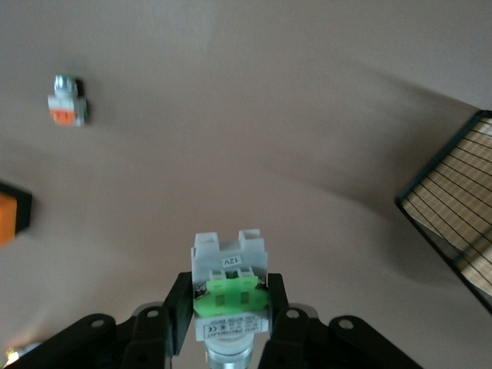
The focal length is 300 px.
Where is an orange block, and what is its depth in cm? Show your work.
Position in the image: (66, 101)
Edge pixels: (68, 75), (68, 125)
Size in pixels = 125 − 75 = 50 px
Real size ≈ 6.6 cm
Depth = focal length × real size / size in pixels = 300 × 6.6 / 50 = 39.6 cm
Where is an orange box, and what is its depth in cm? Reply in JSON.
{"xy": [13, 217], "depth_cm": 46.8}
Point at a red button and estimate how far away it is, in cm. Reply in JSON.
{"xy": [230, 288], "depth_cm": 14.0}
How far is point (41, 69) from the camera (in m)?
0.414
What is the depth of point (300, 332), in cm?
10.6
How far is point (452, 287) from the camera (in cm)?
47.4
